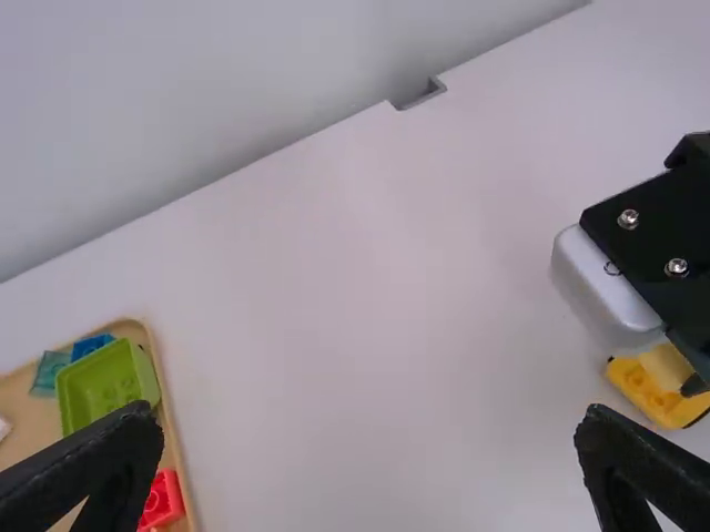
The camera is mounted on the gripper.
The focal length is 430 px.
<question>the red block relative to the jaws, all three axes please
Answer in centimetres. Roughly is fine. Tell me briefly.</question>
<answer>Roughly 14 centimeters left, 20 centimeters down and 13 centimeters forward.</answer>
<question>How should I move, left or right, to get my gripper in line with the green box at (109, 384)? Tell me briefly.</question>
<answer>Confirmed: left.</answer>
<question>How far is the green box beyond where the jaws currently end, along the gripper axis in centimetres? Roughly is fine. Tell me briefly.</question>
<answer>About 20 centimeters along the axis.</answer>
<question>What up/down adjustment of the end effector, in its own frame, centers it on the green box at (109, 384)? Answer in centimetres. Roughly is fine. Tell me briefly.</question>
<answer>It's 17 centimeters down in the gripper's frame.</answer>
